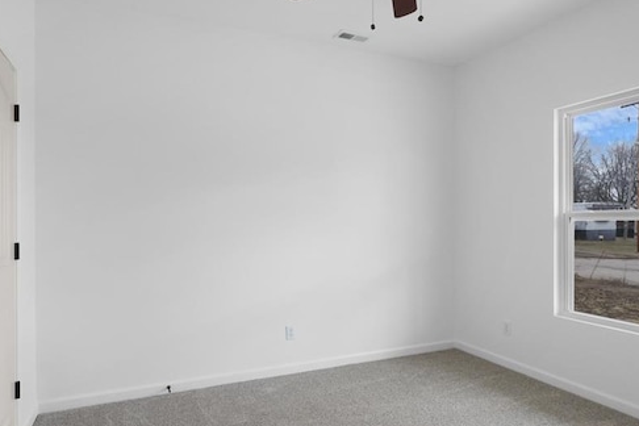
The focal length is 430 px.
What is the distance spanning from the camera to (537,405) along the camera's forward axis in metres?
3.06

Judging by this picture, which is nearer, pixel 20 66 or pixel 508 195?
pixel 20 66

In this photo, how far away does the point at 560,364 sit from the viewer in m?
3.43

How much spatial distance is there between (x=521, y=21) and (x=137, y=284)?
352cm

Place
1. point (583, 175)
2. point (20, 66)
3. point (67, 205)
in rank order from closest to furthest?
point (20, 66)
point (67, 205)
point (583, 175)

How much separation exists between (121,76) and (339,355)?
285 centimetres

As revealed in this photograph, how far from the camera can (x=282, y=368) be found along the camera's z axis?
3.53m

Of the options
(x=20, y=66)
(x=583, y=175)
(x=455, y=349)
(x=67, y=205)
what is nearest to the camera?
(x=20, y=66)

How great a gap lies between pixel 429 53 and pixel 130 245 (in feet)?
10.2

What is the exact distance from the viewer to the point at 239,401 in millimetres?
2983

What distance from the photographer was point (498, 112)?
3997mm

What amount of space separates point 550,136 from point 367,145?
1434 mm

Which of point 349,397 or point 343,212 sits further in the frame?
point 343,212

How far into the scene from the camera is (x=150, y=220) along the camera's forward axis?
10.1 feet

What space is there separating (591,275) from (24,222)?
3.93 meters

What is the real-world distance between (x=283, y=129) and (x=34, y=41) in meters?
1.85

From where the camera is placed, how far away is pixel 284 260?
3597 millimetres

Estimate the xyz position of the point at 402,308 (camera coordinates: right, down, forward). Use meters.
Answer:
(0.78, 0.91, 4.14)

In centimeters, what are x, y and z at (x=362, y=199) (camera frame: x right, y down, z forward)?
(38, -12, 398)

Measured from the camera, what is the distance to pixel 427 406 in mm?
2991

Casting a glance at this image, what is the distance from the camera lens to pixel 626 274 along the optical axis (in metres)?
3.23

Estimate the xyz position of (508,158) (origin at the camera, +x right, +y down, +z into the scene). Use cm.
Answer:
(161, -46, 391)

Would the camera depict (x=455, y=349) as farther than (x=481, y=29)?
Yes
